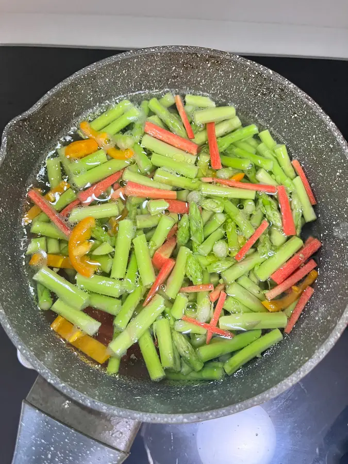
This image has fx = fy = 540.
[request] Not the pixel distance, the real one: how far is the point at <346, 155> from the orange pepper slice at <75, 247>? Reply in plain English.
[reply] The point at <346, 155> and the orange pepper slice at <75, 247> are 22.1 cm apart.
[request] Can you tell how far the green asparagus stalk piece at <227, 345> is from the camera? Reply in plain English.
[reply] The depth of the green asparagus stalk piece at <227, 345> is 41.7 cm.
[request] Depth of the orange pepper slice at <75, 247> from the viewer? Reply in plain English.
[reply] The camera sees the orange pepper slice at <75, 247> at a depth of 42.5 cm.
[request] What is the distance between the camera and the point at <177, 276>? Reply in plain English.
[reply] The point at <177, 276> appears at a camera distance of 42.4 cm.
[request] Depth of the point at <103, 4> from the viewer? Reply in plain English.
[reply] The camera is separated from the point at <103, 4> by 49.3 cm.
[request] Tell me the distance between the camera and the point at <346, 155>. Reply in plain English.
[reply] The distance between the camera and the point at <346, 155> comes out to 41.4 cm.
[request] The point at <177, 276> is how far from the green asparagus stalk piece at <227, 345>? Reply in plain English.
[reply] The segment joining the green asparagus stalk piece at <227, 345> and the point at <177, 276> has a length of 6.6 cm.
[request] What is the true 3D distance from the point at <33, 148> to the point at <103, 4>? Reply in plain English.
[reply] The point at <33, 148> and the point at <103, 4> are 15.3 cm apart.
